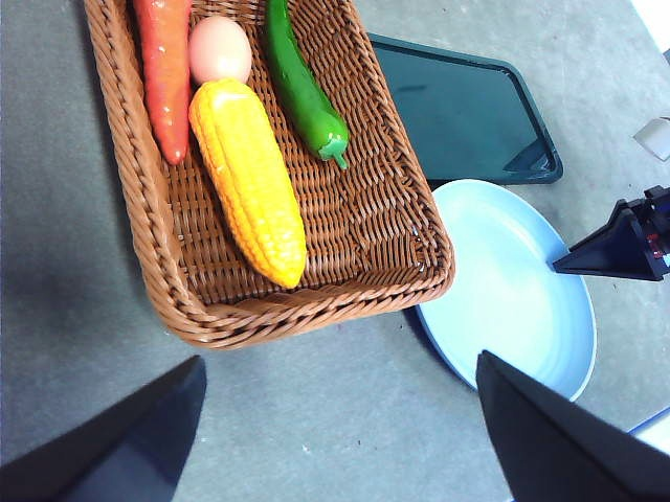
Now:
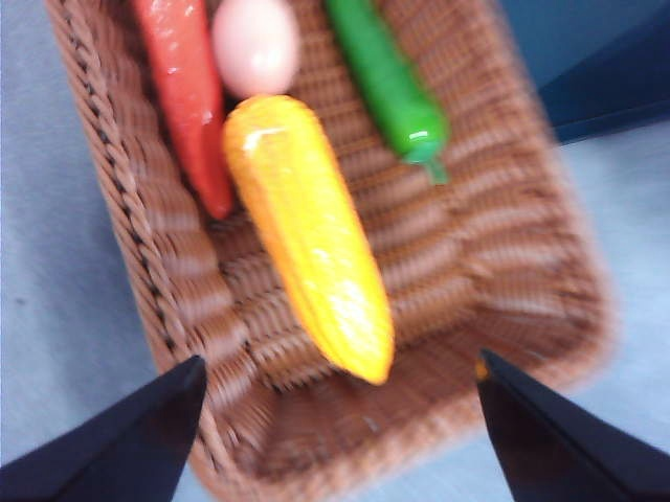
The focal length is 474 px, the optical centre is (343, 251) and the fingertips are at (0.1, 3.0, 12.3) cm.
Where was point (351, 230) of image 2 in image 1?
[284, 174]
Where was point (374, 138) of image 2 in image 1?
[296, 143]
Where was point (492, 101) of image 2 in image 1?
[379, 124]
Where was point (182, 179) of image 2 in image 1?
[151, 129]
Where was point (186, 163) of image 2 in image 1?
[158, 117]
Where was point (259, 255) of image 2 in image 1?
[200, 201]
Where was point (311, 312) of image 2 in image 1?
[250, 224]
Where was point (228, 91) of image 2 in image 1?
[194, 81]
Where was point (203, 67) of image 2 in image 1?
[182, 55]
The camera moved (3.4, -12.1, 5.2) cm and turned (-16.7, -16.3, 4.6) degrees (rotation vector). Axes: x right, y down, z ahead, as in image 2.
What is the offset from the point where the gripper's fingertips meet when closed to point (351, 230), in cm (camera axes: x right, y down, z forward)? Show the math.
Match in image 1: (284, 174)
Lens distortion: small
Without the rotation = (284, 174) rotated by (16.7, 16.3, -4.6) degrees = (409, 19)
Disparity in y = 19 - 230 = -211 px
Pixels from centre = 19 - 251 = -232 px
Depth = (focal length * move down - pixels from centre * move ahead) / disparity = (474 * (-12.1) - (-232) * 5.2) / (-211) = (-5735.4 - (-1206.4)) / (-211) = -4529 / (-211) = 21.5 cm
Right of the camera = (x - centre x) * depth / focal length = (351 - 343) * 21.5 / 474 = 0.4 cm
Down from the camera = (y - centre y) * depth / focal length = (230 - 251) * 21.5 / 474 = -1.0 cm
Offset = (right, down, depth) - fingertips = (0.4, -1.0, 21.5) - (0.1, 3.0, 12.3) = (0.3, -4.0, 9.2) cm
If I closed now, would that point be between the fingertips? no
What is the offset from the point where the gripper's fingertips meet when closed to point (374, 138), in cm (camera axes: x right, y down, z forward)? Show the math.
Match in image 1: (296, 143)
Lens distortion: small
Without the rotation = (296, 143) rotated by (16.7, 16.3, -4.6) degrees = (420, -21)
Disparity in y = -21 - 138 = -159 px
Pixels from centre = -21 - 251 = -272 px
Depth = (focal length * move down - pixels from centre * move ahead) / disparity = (474 * (-12.1) - (-272) * 5.2) / (-159) = (-5735.4 - (-1414.4)) / (-159) = -4321 / (-159) = 27.2 cm
Right of the camera = (x - centre x) * depth / focal length = (374 - 343) * 27.2 / 474 = 1.8 cm
Down from the camera = (y - centre y) * depth / focal length = (138 - 251) * 27.2 / 474 = -6.5 cm
Offset = (right, down, depth) - fingertips = (1.8, -6.5, 27.2) - (0.1, 3.0, 12.3) = (1.7, -9.5, 14.9) cm
If I closed now, would that point be between the fingertips? no
